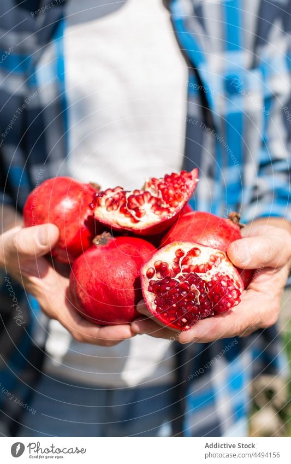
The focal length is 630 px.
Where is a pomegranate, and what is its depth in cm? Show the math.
Pixel: (147, 204)
Opposite edges: (98, 219), (195, 187)
Size in the image = sqrt((195 - 98)^2 + (219 - 187)^2) = 102 px
Actual size: about 8.0 cm
Distance = focal length * actual size / size in the image = 630 * 8.0 / 102 = 49.4 cm
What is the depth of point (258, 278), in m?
0.533
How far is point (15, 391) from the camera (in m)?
0.657
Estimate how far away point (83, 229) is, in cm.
50.5
